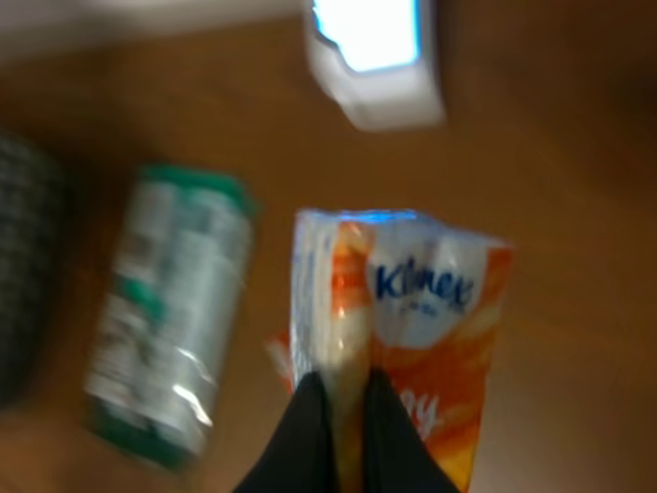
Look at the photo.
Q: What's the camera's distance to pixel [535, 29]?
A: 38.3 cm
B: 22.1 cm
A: A
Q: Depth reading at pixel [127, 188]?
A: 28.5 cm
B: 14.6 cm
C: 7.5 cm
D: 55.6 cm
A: D
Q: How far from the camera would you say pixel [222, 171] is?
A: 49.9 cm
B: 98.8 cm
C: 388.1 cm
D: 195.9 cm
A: A
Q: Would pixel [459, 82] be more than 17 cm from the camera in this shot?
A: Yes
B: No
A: A
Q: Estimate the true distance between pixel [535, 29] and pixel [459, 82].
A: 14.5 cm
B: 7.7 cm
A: B
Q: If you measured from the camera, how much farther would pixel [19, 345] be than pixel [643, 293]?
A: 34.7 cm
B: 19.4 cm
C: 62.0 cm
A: B
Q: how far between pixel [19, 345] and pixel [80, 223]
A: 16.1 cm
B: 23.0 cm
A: A
